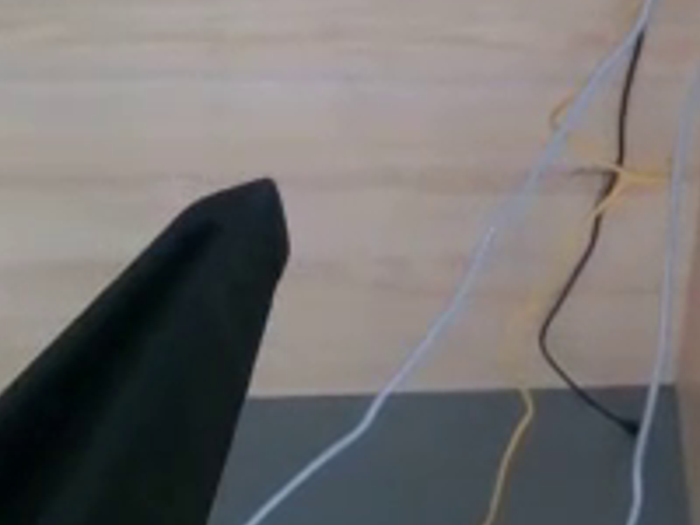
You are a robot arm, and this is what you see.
1. Is the spot at pixel (218, 12) or the spot at pixel (565, 498) the nearer one?
Between the spot at pixel (218, 12) and the spot at pixel (565, 498), the one more in the foreground is the spot at pixel (218, 12).
2. Say whether the spot at pixel (43, 313) is located less than 2000 mm from the camera that shot this. Reply YES or NO.
YES
3. Estimate how far from the lens the spot at pixel (540, 376) is.
In camera coordinates, the spot at pixel (540, 376) has a depth of 1249 mm.
4. Which has the larger distance to the camera, the spot at pixel (344, 446) or the spot at pixel (68, 33)?
Looking at the spot at pixel (344, 446) and the spot at pixel (68, 33), the one further back is the spot at pixel (344, 446).
